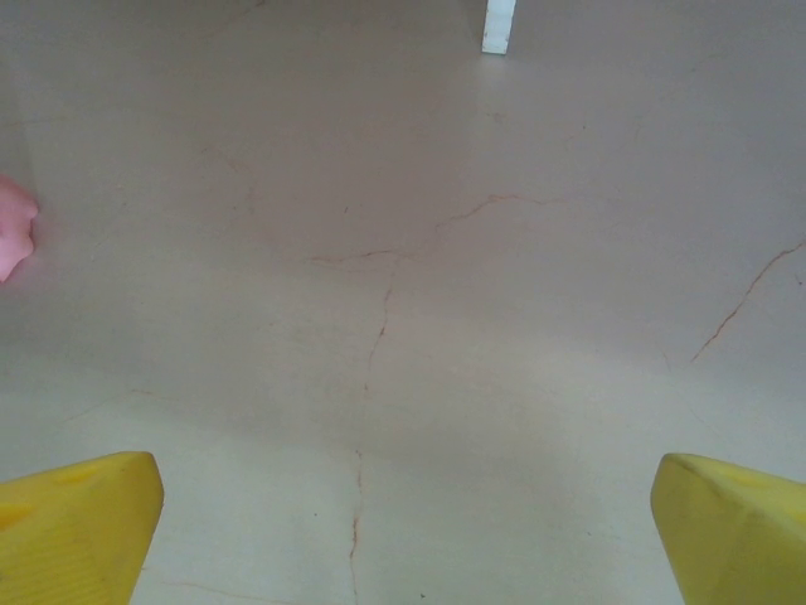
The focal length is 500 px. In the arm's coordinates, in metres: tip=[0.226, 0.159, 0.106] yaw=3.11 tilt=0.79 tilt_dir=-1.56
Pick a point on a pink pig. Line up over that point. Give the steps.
Pink pig: at (18, 207)
Going straight down, the gripper lands at: (416, 473)
Offset right in the picture ≈ -0.170 m
Offset up in the picture ≈ 0.106 m
Picture right, in the arm's axes = (cos(yaw), sin(yaw)) = (cos(3.11), sin(3.11)) = (-1.000, 0.032)
Picture up, in the arm's axes = (-sin(yaw), cos(yaw)) = (-0.032, -1.000)
Move = offset right × picture right + offset up × picture up = -0.170 × (-1.000, 0.032) + 0.106 × (-0.032, -1.000) = (0.167, -0.111) m
Goal = tip + move = (0.226, 0.159) + (0.167, -0.111) = (0.393, 0.048) m
Distance to move = √(0.167² + (-0.111)²) = 0.201 m
Lined up already (within 0.02 m)? 0.201 ≥ 0.02, so no
